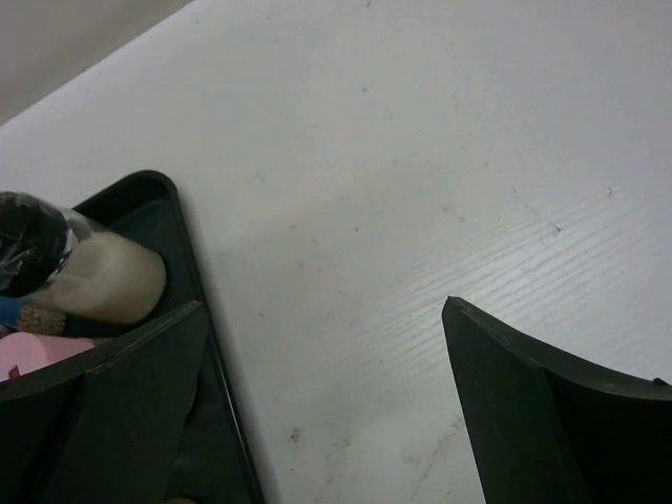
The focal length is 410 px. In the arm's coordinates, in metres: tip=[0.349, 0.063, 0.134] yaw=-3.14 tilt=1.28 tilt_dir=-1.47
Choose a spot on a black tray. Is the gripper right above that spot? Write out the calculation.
Black tray: at (213, 467)
Going straight down, the gripper lands at: (390, 355)
Error right in the image ≈ -0.116 m
Error up in the image ≈ -0.064 m
Image right, in the arm's axes = (cos(yaw), sin(yaw)) = (cos(-3.14), sin(-3.14)) = (-1.000, -0.002)
Image up, in the arm's axes = (-sin(yaw), cos(yaw)) = (0.002, -1.000)
Move = error right × image right + error up × image up = -0.116 × (-1.000, -0.002) + (-0.064) × (0.002, -1.000) = (0.116, 0.064) m
New position = tip + move = (0.349, 0.063) + (0.116, 0.064) = (0.465, 0.127) m
Length of the move = √(0.116² + 0.064²) = 0.132 m
Lined up (within 0.02 m)? 0.132 ≥ 0.02, so no
